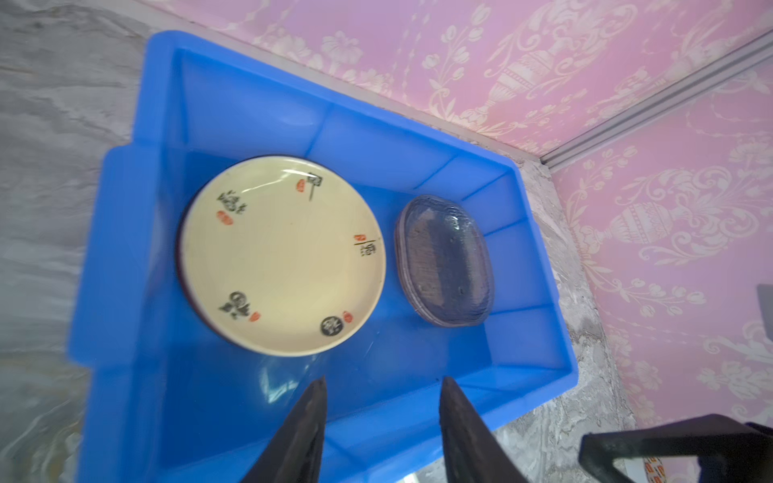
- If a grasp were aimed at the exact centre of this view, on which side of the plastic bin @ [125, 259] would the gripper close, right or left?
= right
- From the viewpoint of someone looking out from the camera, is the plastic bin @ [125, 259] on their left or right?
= left
